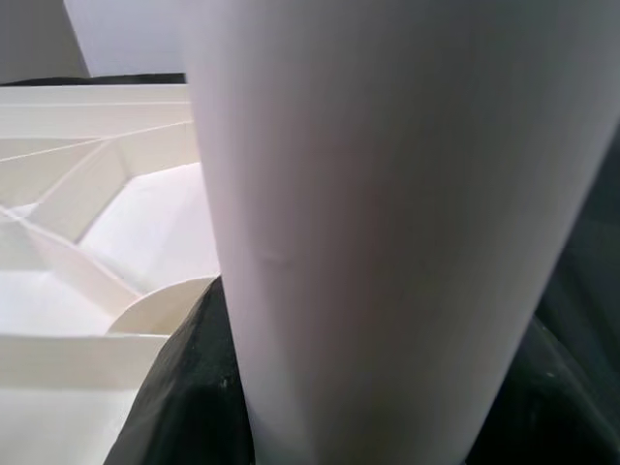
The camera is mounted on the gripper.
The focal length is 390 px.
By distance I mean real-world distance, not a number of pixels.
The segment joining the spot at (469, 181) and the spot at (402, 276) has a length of 1.5 cm.
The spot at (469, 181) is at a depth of 4.6 cm.
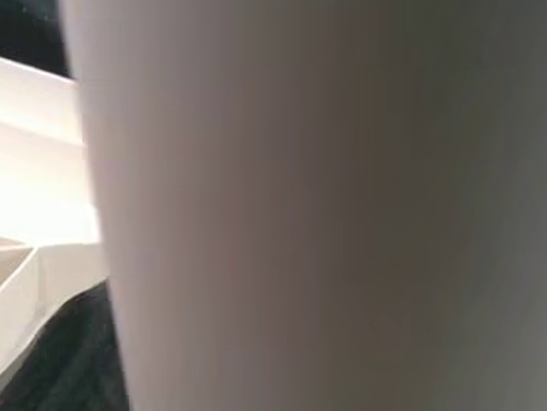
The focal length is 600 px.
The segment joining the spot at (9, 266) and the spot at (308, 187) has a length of 18.0 cm.
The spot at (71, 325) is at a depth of 7.0 cm.
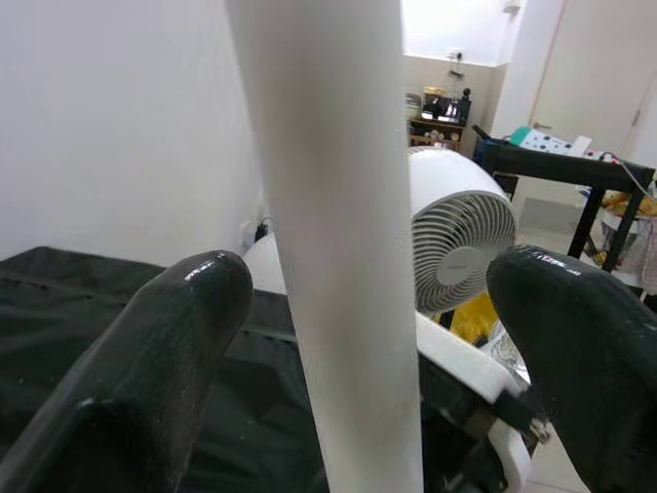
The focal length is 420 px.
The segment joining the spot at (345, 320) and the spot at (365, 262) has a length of 1.5 cm.
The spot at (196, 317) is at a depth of 7.3 cm.
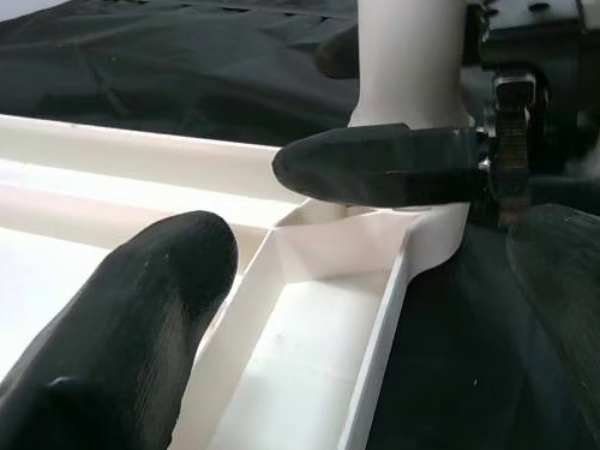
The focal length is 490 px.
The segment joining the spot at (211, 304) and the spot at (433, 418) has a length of 9.8 cm.
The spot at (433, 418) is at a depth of 15.4 cm.
